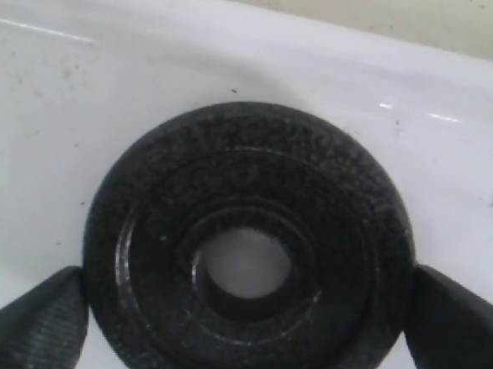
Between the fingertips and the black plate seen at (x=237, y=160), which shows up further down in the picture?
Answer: the fingertips
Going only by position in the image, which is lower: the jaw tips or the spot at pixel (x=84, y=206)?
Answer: the jaw tips
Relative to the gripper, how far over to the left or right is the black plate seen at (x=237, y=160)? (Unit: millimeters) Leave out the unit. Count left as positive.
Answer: 3
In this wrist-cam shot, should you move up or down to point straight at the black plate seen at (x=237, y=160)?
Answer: up
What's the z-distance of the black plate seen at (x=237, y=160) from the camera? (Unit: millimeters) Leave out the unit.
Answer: 101
